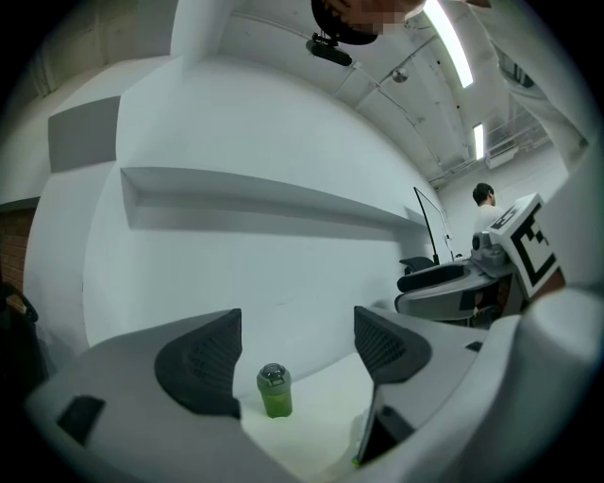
When the spot at pixel (360, 145) and the spot at pixel (279, 207) are compared by distance to the camera, the closer is the spot at pixel (279, 207).
Seen from the camera, the spot at pixel (176, 249) lies at a depth of 409mm.
The distance between the lens and the spot at pixel (357, 281) is 748mm.
The distance from the camera to the spot at pixel (415, 200) comes out to 1198mm.
In this photo, of the spot at pixel (315, 303) and the spot at pixel (378, 196), the more distant one is the spot at pixel (378, 196).
